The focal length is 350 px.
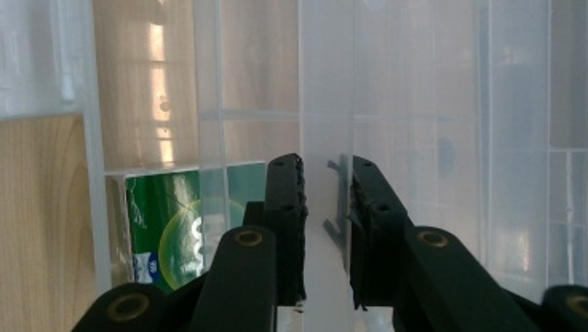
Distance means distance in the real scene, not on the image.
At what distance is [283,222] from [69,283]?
0.207m

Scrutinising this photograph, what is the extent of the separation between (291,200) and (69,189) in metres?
0.196

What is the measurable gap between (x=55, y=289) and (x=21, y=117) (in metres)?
0.120

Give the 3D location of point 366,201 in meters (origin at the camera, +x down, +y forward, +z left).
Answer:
(0.008, 0.079, -0.016)

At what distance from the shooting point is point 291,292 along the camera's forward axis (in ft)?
0.249

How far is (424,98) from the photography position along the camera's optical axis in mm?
203

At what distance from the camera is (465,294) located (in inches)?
2.21

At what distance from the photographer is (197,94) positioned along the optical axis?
25.5cm

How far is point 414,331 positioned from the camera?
6.5 cm

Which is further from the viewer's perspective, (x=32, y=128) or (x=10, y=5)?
(x=32, y=128)

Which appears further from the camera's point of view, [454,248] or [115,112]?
[115,112]

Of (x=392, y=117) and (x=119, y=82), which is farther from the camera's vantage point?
(x=119, y=82)

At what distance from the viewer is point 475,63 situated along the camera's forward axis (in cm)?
22.2

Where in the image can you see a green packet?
[182,209]

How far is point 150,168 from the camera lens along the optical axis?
9.52 inches

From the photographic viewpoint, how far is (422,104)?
20.3 cm

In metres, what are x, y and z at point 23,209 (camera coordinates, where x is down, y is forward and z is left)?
(0.026, 0.203, 0.161)

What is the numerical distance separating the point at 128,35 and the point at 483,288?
9.87 inches
